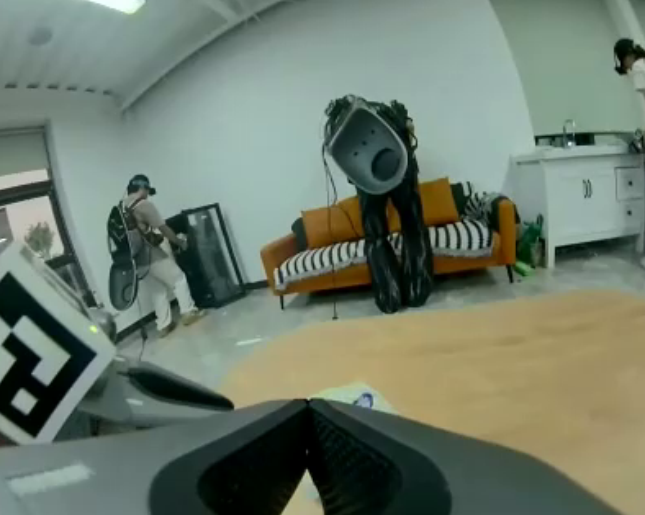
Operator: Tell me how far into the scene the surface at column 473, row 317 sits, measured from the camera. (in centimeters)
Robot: 47.6
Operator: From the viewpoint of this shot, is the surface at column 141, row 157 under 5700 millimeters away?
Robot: Yep.
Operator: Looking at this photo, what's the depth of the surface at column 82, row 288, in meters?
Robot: 2.059
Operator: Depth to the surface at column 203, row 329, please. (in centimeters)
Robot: 195.9
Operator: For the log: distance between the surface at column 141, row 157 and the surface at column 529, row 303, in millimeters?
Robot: 3710
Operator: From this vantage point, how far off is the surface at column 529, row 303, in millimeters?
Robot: 455
